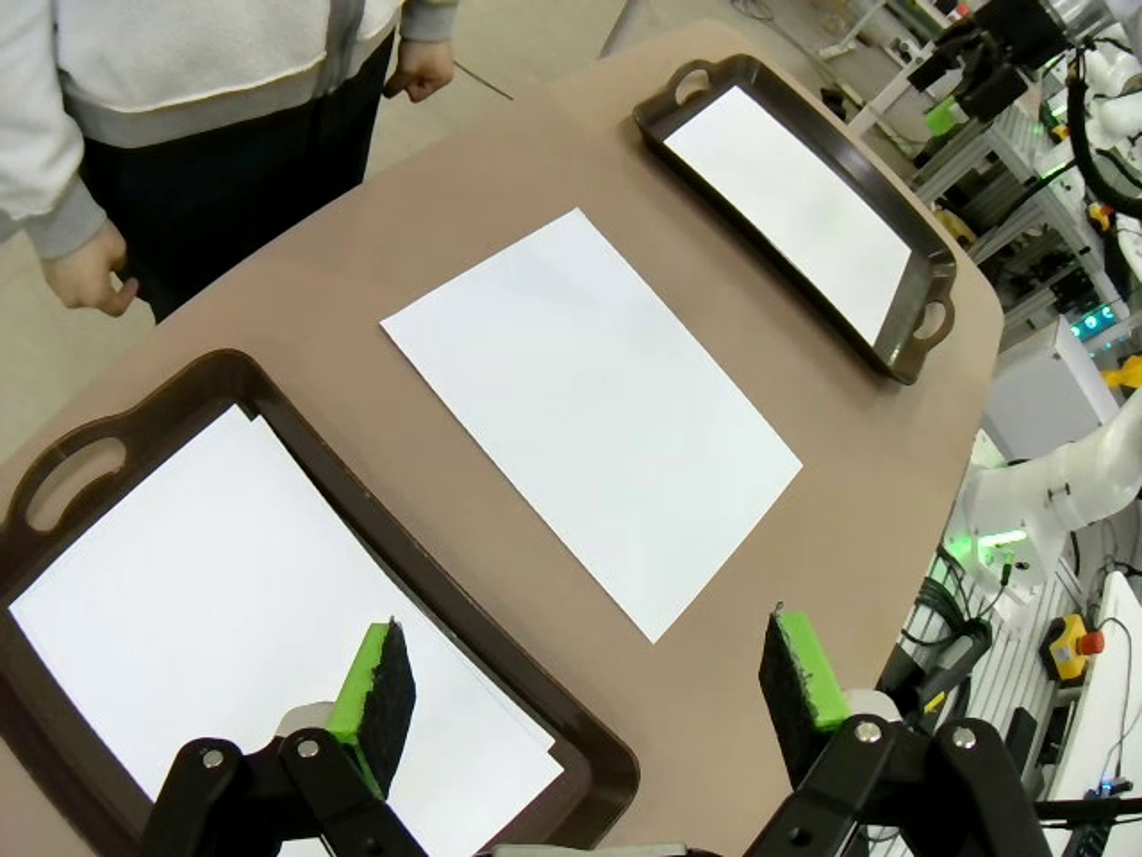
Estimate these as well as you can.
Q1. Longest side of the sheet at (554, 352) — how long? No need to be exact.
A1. about 29 cm

